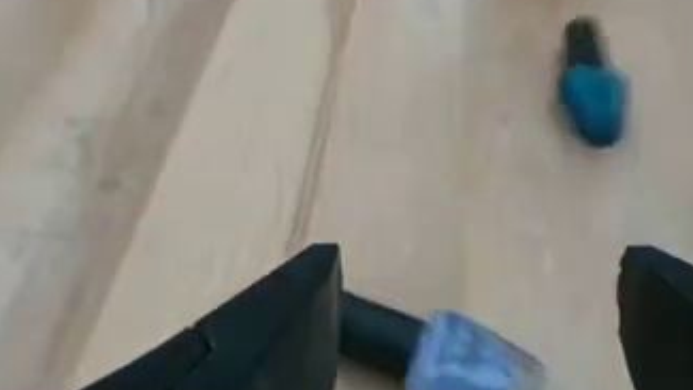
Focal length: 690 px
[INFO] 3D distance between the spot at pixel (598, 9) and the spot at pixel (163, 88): 0.200 m
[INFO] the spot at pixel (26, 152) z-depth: 0.214 m
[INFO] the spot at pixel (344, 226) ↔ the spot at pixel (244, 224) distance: 0.029 m
